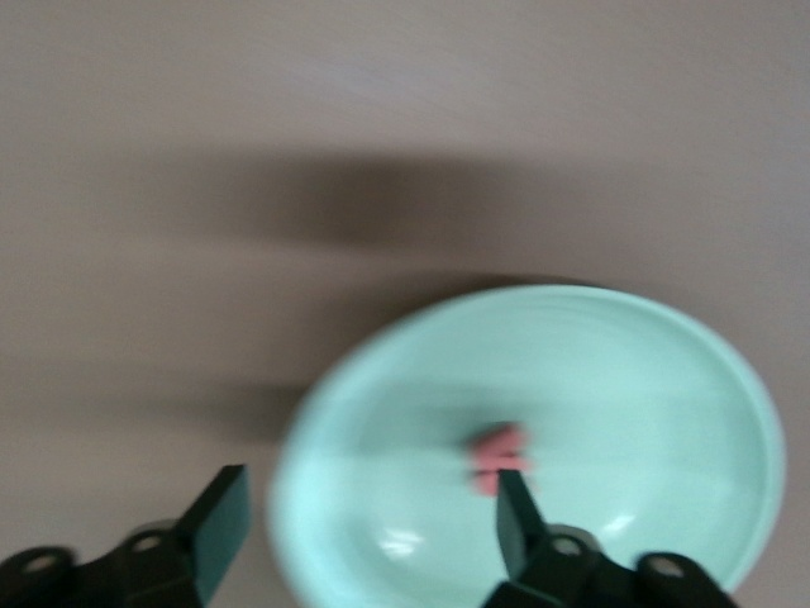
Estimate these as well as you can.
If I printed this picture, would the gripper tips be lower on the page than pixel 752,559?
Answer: no
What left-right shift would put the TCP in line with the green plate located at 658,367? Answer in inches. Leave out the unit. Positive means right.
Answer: 4.3
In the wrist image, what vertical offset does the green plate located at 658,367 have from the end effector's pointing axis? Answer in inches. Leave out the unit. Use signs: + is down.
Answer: -1.3
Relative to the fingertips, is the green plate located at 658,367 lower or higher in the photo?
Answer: higher
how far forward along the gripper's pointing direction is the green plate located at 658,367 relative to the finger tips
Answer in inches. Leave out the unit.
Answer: 1.2
